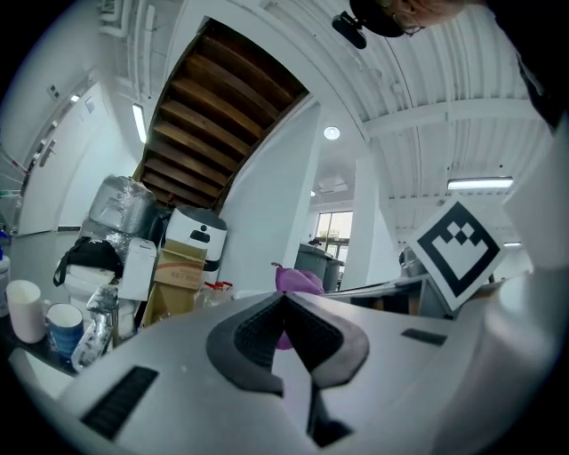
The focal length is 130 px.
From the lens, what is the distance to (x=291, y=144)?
115.8cm

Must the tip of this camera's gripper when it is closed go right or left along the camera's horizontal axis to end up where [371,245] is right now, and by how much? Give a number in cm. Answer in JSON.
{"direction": "right", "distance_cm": 83.6}

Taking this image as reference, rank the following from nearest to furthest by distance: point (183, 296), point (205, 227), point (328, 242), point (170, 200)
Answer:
1. point (183, 296)
2. point (205, 227)
3. point (170, 200)
4. point (328, 242)

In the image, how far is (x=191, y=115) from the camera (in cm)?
103.3

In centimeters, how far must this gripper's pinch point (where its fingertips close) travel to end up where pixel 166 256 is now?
94.5

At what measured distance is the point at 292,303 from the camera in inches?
3.71

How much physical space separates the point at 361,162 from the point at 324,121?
0.813 m

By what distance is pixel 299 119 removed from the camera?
4.179 ft

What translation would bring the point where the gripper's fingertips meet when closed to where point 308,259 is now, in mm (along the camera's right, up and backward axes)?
(194, -209, -921)

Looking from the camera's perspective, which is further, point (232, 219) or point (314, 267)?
point (232, 219)

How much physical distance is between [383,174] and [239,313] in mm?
2610

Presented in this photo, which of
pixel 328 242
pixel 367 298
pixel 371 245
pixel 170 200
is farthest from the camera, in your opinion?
pixel 328 242

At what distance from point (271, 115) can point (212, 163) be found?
98.3 centimetres

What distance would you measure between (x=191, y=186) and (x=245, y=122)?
1.164 m

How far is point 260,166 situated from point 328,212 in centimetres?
694.0

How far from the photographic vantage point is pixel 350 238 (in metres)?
1.328

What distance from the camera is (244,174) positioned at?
1902 millimetres

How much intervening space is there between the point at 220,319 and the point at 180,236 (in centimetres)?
115.1

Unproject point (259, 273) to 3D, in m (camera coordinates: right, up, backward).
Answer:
(-0.154, -0.300, -0.813)

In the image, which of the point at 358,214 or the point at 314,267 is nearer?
the point at 314,267

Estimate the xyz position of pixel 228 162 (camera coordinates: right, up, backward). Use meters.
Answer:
(-0.726, 0.840, -1.585)

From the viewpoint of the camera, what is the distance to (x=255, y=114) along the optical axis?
1.209 metres

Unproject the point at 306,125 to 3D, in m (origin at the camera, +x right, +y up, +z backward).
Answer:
(0.217, 0.958, -1.091)

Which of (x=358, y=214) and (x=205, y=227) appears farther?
(x=358, y=214)

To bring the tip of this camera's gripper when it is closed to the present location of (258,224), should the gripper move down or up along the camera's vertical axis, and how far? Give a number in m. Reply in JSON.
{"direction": "up", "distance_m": 0.066}

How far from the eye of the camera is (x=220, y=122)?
1214 millimetres

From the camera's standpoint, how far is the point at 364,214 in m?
1.302
